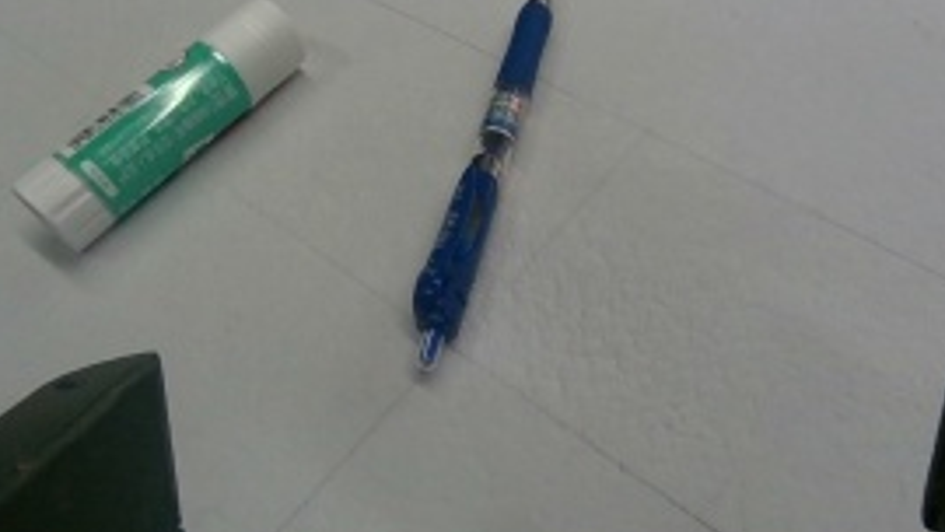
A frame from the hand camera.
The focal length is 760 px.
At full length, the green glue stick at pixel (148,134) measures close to 9 cm.
